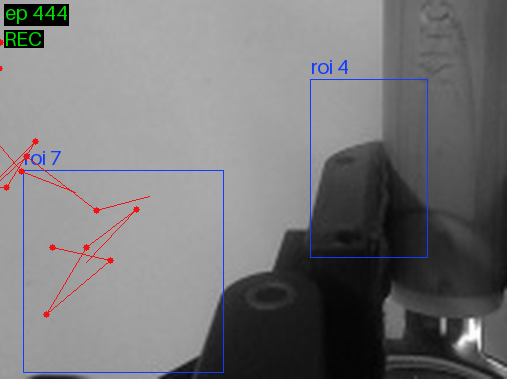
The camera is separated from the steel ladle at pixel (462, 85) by 8.6 cm.
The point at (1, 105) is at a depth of 20.3 cm.
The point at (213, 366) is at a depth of 6.3 cm.
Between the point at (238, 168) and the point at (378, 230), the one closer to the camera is the point at (378, 230).
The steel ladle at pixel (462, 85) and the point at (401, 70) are 0.9 cm apart.
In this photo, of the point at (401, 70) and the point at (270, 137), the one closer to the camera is the point at (401, 70).
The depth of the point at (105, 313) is 17.3 cm.
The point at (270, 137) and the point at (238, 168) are 1.2 cm apart.
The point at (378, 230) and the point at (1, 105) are 15.5 cm apart.
